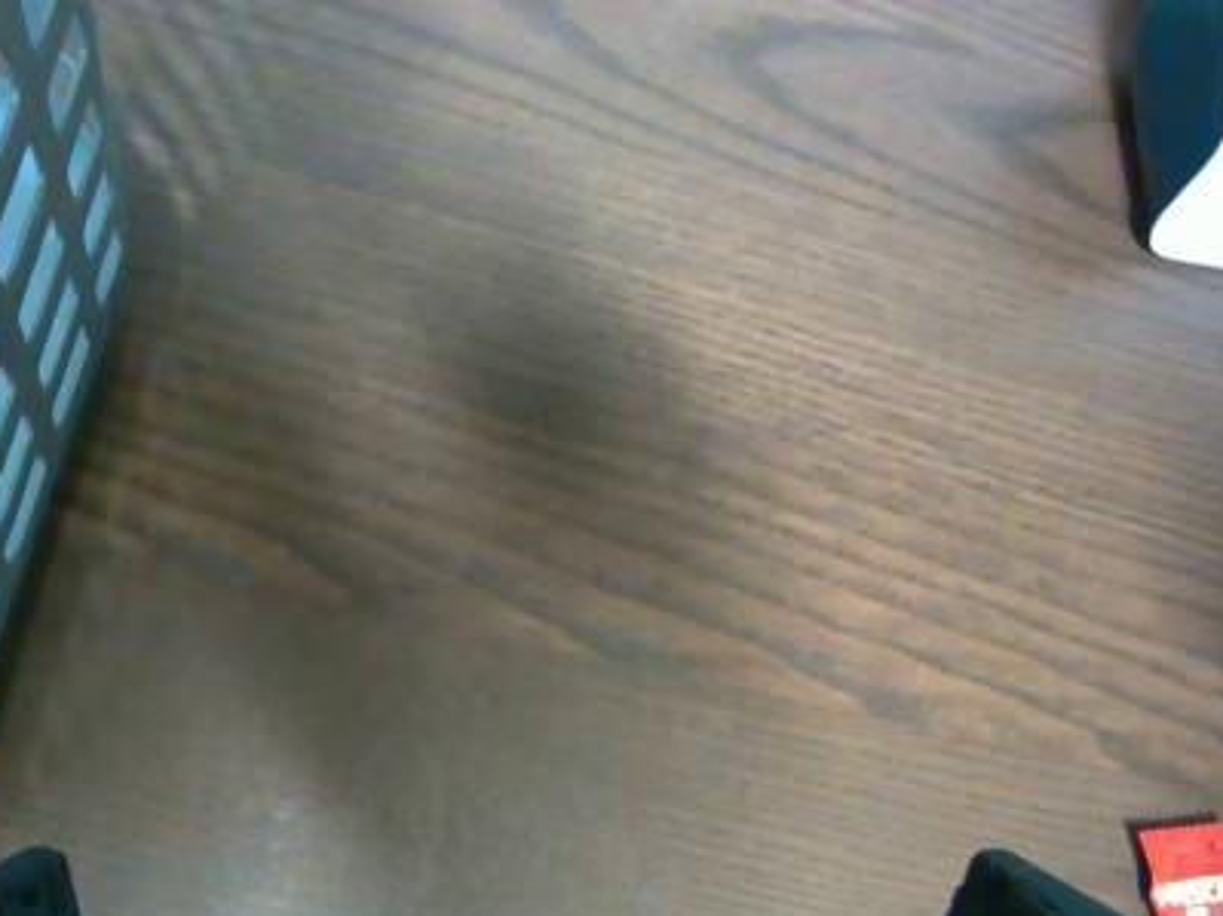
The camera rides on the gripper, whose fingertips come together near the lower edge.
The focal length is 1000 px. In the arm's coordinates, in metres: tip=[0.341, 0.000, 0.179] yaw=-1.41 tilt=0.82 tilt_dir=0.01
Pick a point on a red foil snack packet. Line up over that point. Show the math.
Red foil snack packet: at (1190, 856)
Where the gripper would land: (387, 914)
Error right in the image ~ 0.246 m
Error up in the image ~ 0.018 m
Image right, in the arm's axes = (cos(yaw), sin(yaw)) = (cos(-1.41), sin(-1.41)) = (0.160, -0.987)
Image up, in the arm's axes = (-sin(yaw), cos(yaw)) = (0.987, 0.160)
Move = error right * image right + error up * image up = 0.246 * (0.160, -0.987) + 0.018 * (0.987, 0.160) = (0.057, -0.240) m
New position = tip + move = (0.341, 0.000) + (0.057, -0.240) = (0.398, -0.240) m
Length of the move = sqrt(0.057**2 + (-0.240)**2) = 0.247 m
Lined up before moving (within 0.02 m)? 0.247 >= 0.02, so no
